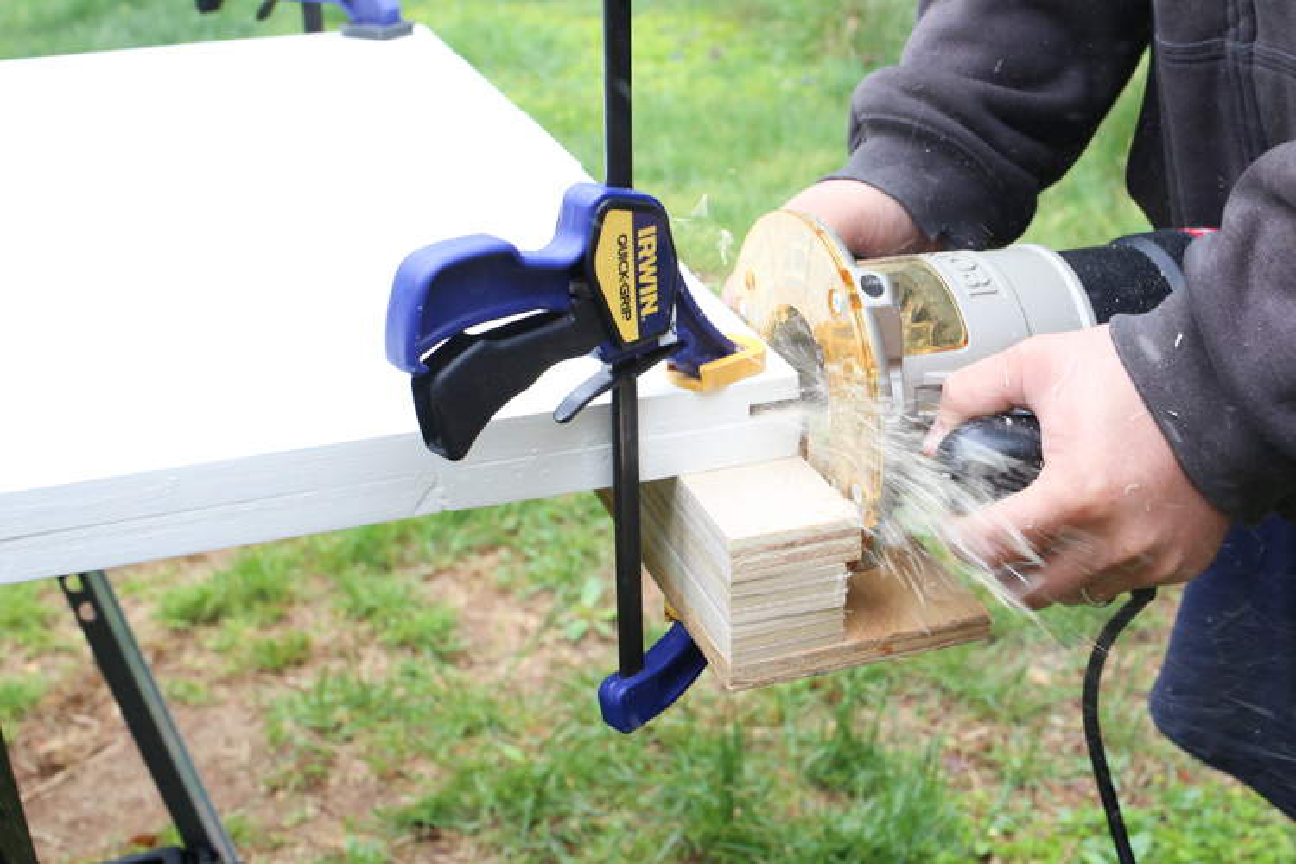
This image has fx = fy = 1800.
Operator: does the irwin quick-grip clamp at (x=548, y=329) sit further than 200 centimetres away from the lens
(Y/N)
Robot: N.
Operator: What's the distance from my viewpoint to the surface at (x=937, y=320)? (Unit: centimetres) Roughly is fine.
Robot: Approx. 106 centimetres.
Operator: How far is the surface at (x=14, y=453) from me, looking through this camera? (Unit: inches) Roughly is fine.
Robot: Approx. 36 inches.
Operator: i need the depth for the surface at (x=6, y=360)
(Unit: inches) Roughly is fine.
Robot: Approx. 39 inches.
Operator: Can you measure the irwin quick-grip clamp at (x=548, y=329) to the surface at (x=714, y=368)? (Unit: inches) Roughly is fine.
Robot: Approx. 5 inches.
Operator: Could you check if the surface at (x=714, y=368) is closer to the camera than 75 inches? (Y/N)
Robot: Y.
